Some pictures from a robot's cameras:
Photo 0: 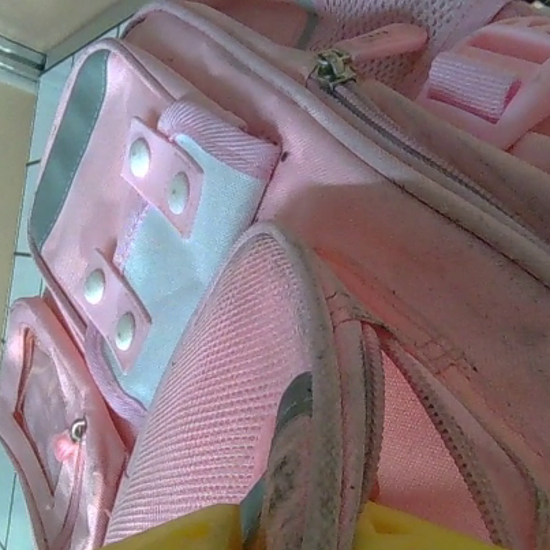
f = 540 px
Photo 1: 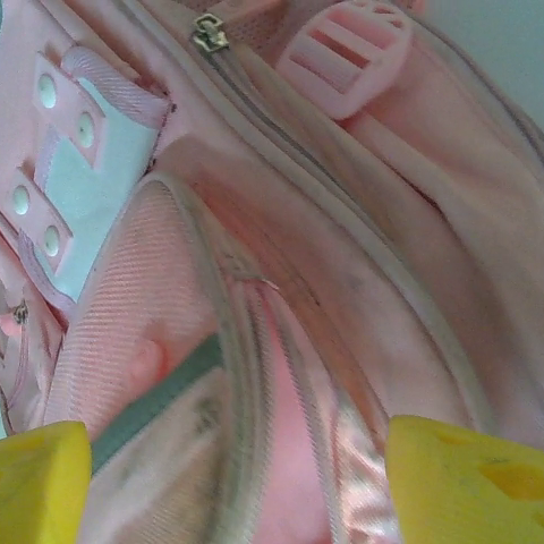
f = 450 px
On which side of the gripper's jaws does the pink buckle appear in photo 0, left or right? right
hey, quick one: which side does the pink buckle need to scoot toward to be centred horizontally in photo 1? right
